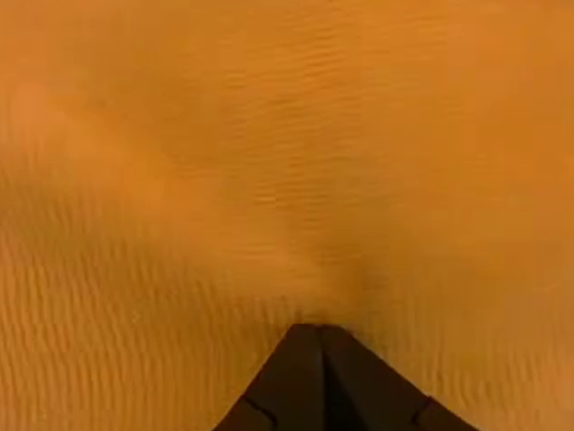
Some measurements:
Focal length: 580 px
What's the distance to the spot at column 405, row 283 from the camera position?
0.110 meters
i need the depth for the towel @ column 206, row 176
0.109 meters
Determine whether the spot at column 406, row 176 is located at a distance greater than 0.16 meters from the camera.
no
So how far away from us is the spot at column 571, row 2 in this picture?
0.110 meters
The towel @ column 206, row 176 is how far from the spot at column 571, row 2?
0.074 meters
